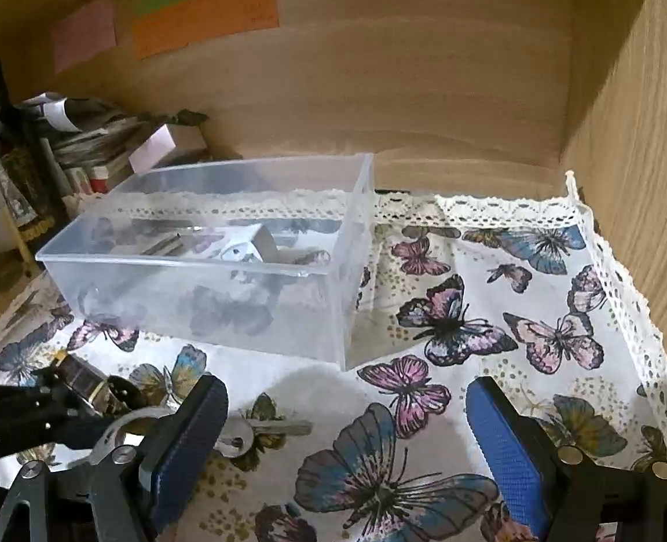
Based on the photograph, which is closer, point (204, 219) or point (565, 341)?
point (565, 341)

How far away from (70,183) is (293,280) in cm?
38.2

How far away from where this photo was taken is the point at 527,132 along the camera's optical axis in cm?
33.6

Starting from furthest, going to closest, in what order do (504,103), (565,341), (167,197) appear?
(167,197) → (504,103) → (565,341)

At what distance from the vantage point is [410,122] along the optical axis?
1.205ft

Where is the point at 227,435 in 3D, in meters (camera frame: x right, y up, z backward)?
(-0.060, -0.090, -0.177)

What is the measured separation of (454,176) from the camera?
0.391 metres

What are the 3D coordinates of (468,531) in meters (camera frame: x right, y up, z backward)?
(0.059, -0.115, -0.119)

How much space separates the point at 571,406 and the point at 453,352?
8.4 cm

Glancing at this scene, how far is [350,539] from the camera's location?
0.128 meters

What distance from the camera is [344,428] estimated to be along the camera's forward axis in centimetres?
17.8

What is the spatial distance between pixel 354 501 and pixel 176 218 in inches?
13.59

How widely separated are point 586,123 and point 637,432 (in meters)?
0.278

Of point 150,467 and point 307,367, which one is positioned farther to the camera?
point 307,367

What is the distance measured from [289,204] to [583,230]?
11.44 inches

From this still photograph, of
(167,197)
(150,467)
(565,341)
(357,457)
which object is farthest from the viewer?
(167,197)

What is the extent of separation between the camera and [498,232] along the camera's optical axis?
0.307 m

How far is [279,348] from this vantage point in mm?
218

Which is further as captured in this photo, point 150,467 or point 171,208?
point 171,208

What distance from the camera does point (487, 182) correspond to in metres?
0.384

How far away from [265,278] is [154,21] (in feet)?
1.329

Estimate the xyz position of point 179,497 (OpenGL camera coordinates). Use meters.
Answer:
(-0.037, -0.053, -0.067)

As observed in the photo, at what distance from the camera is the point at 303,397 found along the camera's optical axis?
197mm
